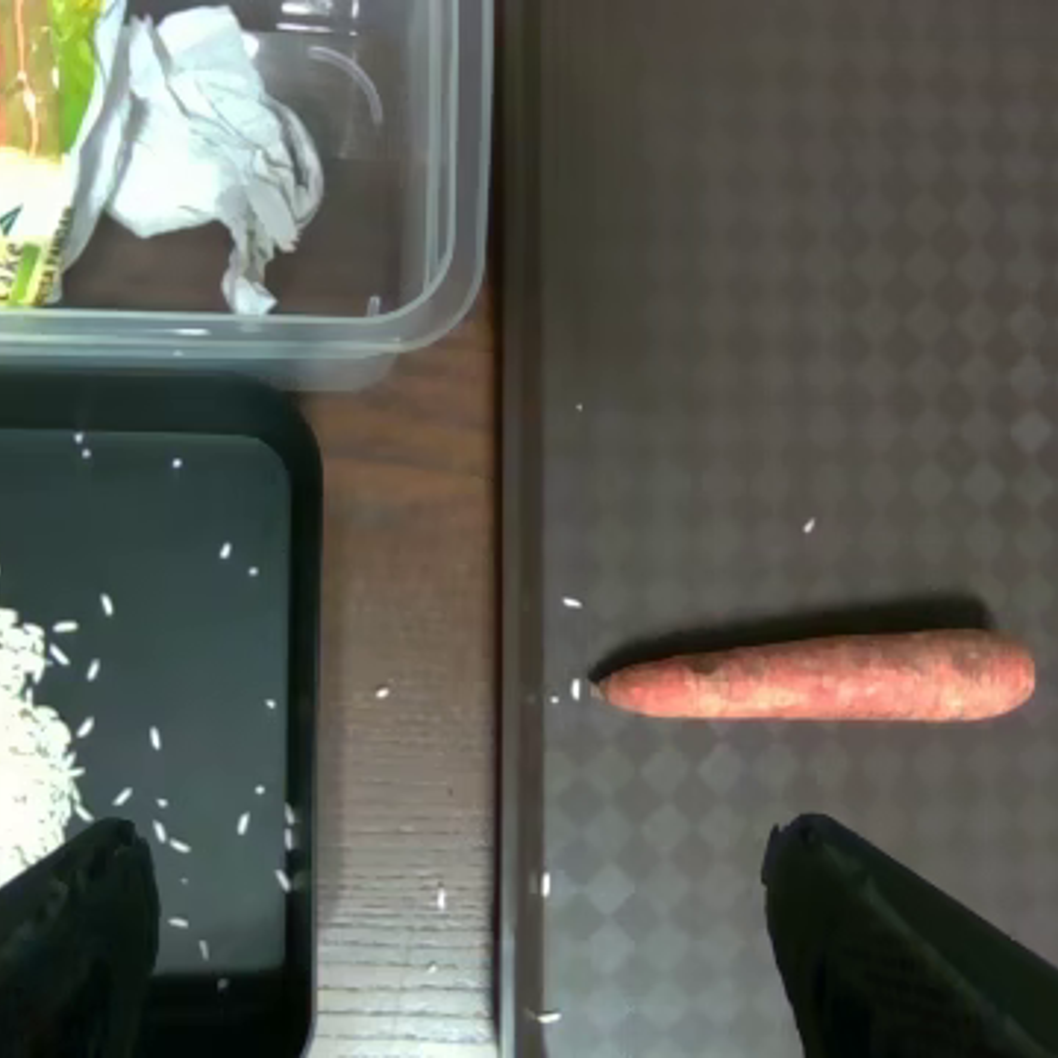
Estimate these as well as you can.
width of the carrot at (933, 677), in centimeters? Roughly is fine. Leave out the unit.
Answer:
2
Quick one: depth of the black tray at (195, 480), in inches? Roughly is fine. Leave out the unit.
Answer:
11
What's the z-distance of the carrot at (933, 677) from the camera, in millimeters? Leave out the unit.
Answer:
274
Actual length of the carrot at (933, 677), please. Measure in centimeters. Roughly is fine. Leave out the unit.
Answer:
12
